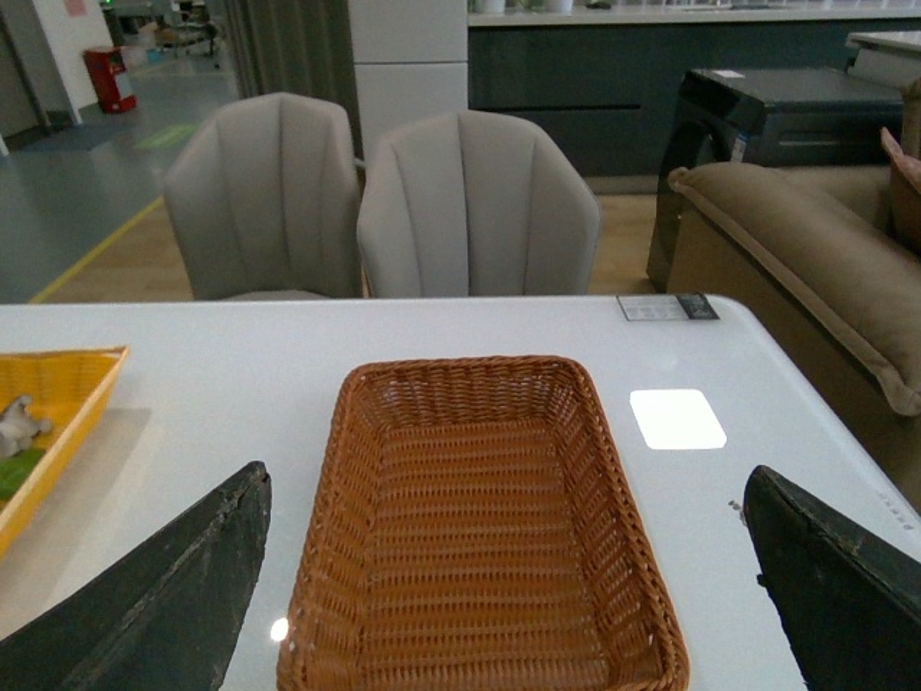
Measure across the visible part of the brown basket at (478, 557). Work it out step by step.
Actual size ~ 23.9 cm
Opposite edges: (311, 524), (641, 524)
Size in the image = 641 - 311 = 330 px
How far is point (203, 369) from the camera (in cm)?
70.5
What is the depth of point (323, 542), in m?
0.41
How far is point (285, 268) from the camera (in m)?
1.46
